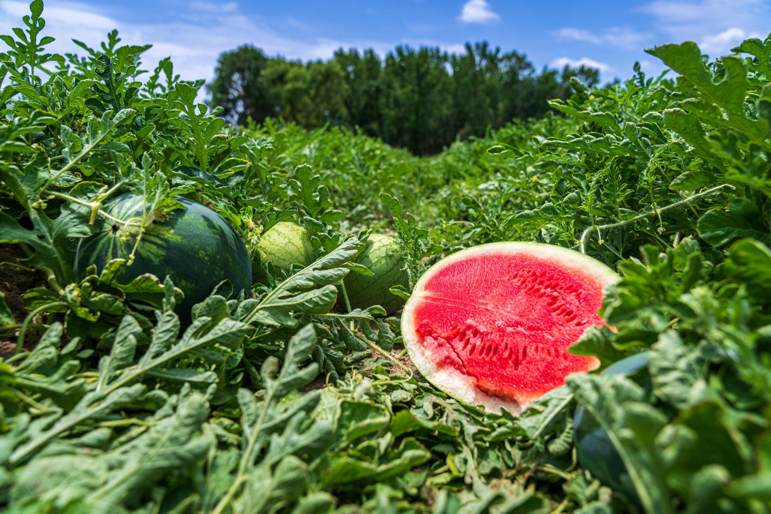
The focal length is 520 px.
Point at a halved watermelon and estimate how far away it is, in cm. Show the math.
Pixel: (503, 321)
Opposite edges: (409, 354), (617, 279)
Span in the image = sqrt((617 - 409)**2 + (354 - 279)**2) = 221 px
Real span ~ 28.6 cm
Distance = focal length * real span / span in the image = 520 * 28.6 / 221 = 67.3 cm
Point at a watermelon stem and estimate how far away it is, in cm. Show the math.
Pixel: (643, 215)
Opposite edges: (580, 240), (729, 184)
Span in the image = sqrt((729 - 580)**2 + (240 - 184)**2) = 159 px
Real span ~ 21.4 cm
Distance = focal length * real span / span in the image = 520 * 21.4 / 159 = 70.0 cm
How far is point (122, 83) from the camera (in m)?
0.715
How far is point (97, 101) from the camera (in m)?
0.700
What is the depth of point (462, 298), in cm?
73.4
